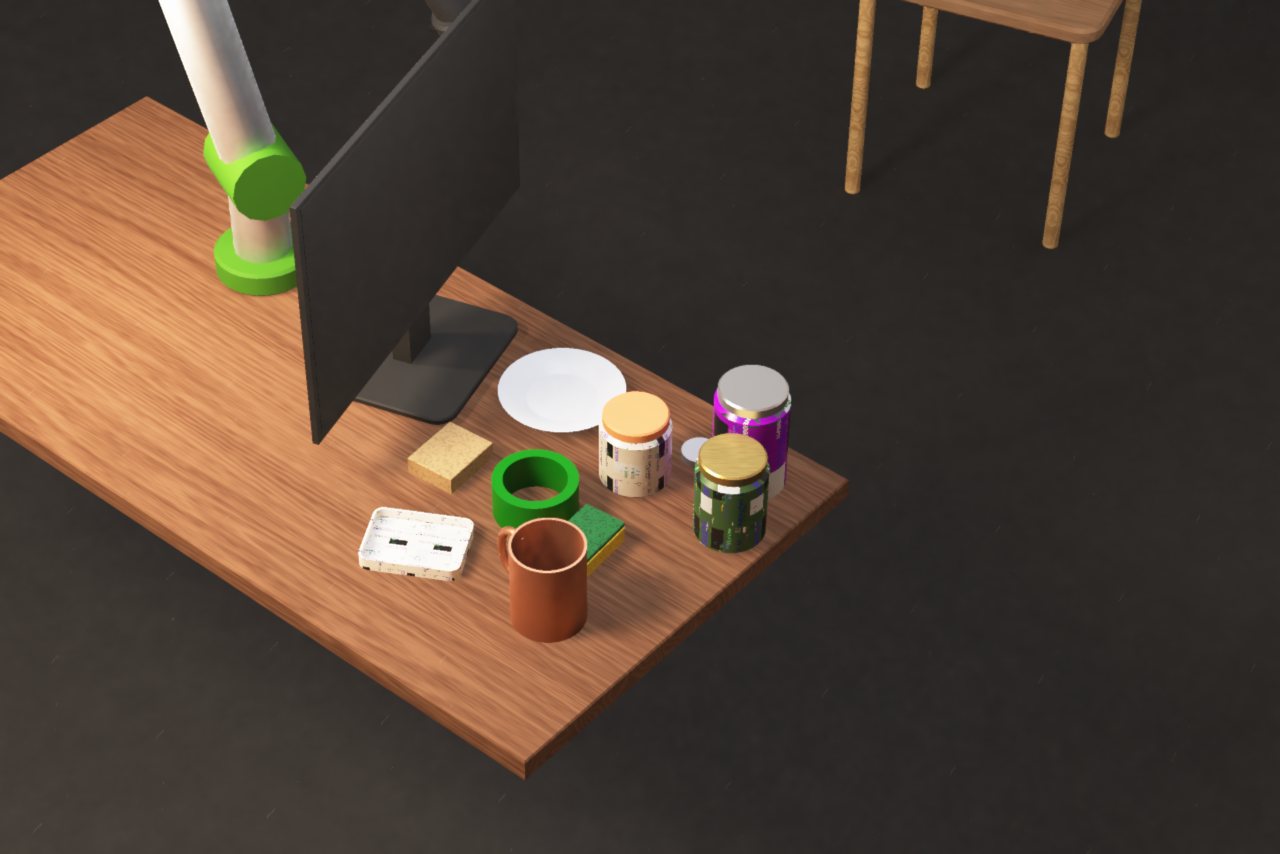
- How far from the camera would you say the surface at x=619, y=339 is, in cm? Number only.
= 436
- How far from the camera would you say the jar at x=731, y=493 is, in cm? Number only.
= 285
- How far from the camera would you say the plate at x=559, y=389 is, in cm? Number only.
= 313
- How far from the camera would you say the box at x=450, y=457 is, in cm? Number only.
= 300
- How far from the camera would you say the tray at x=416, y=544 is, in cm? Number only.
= 292
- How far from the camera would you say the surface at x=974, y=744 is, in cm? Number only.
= 368
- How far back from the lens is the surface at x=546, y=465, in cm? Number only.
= 298
